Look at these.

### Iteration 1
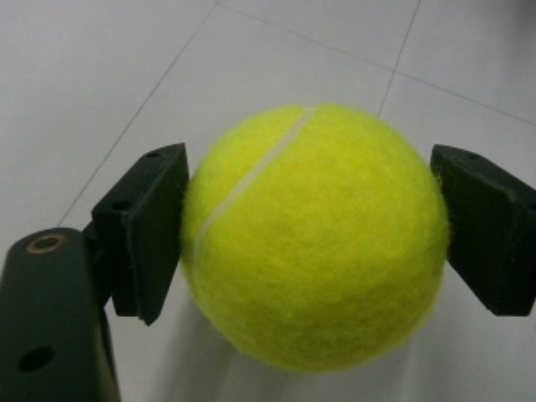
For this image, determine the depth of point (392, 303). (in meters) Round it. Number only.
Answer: 0.08

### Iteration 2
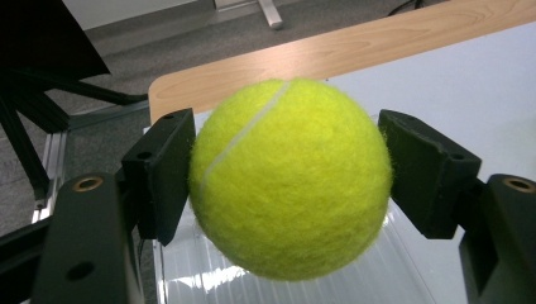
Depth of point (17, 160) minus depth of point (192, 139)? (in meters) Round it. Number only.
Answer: 1.00
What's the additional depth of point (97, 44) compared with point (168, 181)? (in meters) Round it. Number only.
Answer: 1.39
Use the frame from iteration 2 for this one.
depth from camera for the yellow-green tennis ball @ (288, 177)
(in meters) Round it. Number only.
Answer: 0.08

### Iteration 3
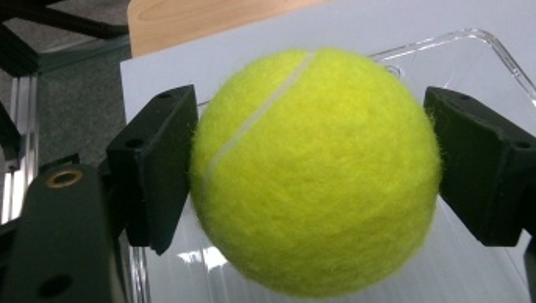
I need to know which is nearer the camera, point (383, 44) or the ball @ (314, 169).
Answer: ball @ (314, 169)

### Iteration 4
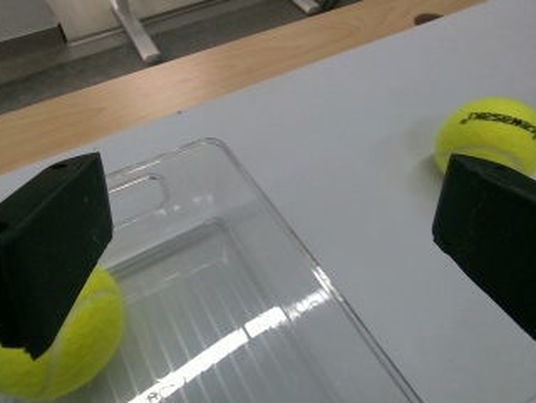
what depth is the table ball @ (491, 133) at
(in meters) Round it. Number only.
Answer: 0.24
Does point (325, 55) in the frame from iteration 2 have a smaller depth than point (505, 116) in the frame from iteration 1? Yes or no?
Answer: no
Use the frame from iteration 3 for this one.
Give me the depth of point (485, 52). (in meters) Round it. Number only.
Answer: 0.13
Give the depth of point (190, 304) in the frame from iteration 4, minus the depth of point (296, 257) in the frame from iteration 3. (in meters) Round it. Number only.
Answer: 0.13
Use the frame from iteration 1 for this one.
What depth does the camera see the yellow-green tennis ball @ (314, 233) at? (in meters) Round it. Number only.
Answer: 0.08
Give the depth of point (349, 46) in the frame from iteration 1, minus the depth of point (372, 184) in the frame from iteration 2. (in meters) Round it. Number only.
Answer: 0.09
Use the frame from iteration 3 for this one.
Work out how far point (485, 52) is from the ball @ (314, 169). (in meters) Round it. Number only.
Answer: 0.11
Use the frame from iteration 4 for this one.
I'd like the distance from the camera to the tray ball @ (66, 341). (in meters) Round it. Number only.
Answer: 0.15
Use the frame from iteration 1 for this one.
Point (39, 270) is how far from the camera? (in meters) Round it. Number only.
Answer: 0.07
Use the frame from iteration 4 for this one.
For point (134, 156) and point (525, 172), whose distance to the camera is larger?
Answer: point (134, 156)
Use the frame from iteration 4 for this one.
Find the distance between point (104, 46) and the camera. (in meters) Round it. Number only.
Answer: 1.49
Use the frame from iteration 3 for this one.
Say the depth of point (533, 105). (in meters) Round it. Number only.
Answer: 0.12
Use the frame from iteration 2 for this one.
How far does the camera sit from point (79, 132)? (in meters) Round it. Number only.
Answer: 1.17
